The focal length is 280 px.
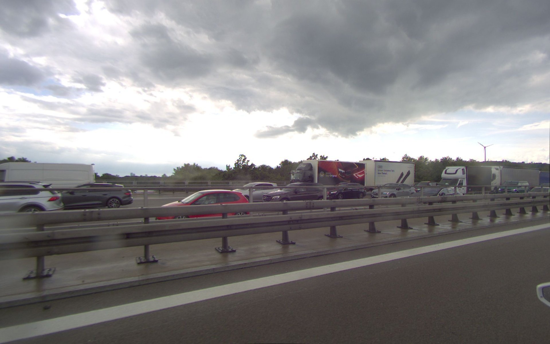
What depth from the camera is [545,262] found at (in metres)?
5.00

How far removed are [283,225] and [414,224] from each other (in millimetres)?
4606

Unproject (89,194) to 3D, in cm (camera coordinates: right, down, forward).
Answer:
(-1040, 108, 1564)

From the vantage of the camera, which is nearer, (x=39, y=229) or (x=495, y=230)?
(x=39, y=229)

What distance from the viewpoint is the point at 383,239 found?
6.39 meters

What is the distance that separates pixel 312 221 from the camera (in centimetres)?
589

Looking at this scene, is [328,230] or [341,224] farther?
[341,224]

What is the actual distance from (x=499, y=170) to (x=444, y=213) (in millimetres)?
39771

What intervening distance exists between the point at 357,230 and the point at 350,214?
71cm

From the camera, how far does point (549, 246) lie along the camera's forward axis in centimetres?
608

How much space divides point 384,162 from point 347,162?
6186 millimetres

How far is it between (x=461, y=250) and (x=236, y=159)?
189ft

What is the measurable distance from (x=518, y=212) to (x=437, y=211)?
531 cm

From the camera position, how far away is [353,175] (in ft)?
105

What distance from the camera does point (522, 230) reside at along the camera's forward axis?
7820 millimetres

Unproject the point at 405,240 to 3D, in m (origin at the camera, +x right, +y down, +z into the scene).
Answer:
(2.90, 1.46, 6.40)

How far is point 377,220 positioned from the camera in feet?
26.9

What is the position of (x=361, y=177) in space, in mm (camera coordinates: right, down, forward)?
(9702, 423, 32556)

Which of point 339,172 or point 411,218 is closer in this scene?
point 411,218

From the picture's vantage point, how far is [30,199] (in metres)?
11.3

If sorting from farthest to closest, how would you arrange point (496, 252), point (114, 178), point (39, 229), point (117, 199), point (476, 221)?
1. point (114, 178)
2. point (117, 199)
3. point (476, 221)
4. point (39, 229)
5. point (496, 252)

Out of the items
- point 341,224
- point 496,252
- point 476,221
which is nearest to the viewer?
point 496,252

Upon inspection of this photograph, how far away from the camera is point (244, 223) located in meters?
5.14
